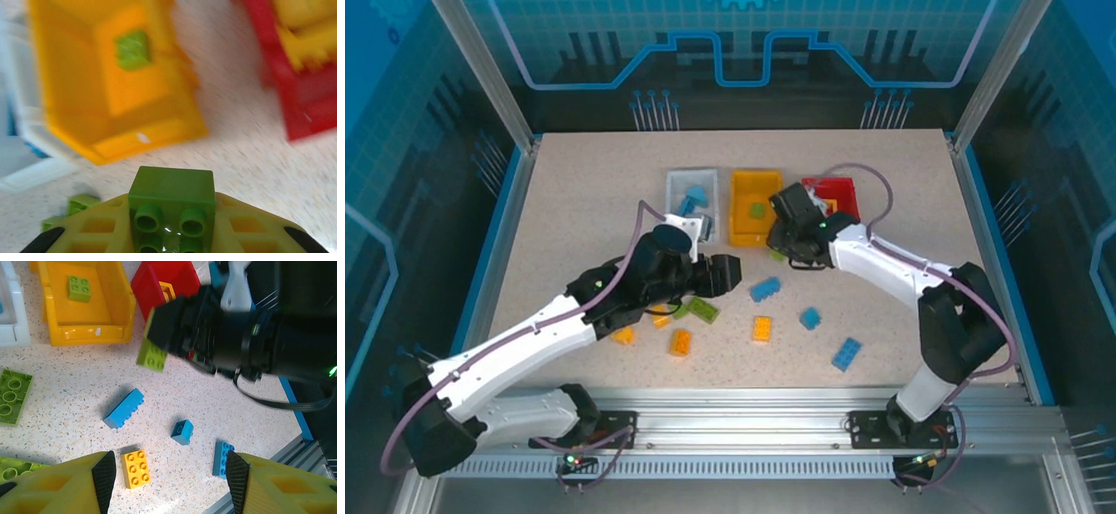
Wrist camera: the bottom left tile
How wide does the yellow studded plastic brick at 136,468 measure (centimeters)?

Approximately 3.5 cm

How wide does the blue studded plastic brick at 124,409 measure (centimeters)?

Approximately 2.3 cm

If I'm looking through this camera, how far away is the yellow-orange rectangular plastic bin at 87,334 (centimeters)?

Approximately 29.5 cm

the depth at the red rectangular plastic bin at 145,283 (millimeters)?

Approximately 372 mm

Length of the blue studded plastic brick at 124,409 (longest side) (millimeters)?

Approximately 68 mm

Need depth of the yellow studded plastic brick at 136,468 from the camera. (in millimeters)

Approximately 285 mm

